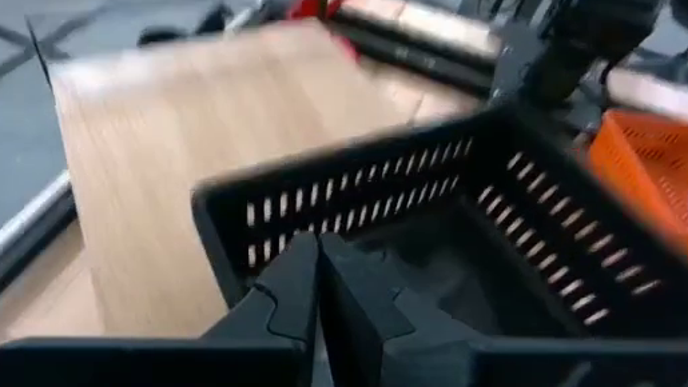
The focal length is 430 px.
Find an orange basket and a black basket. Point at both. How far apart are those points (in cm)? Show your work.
Orange basket: pixel (649, 148), depth ≈ 47.2 cm
Black basket: pixel (474, 180), depth ≈ 21.6 cm
Offset across the image ≈ 31.0 cm
Depth offset = 47.2 − 21.6 = 25.6 cm
Straight-line distance = √(offset across the image² + depth offset²) = √(31.0² + 25.6²) = 40.2 cm
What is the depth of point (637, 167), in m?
0.399
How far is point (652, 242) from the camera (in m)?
0.157
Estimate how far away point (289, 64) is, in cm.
29.7
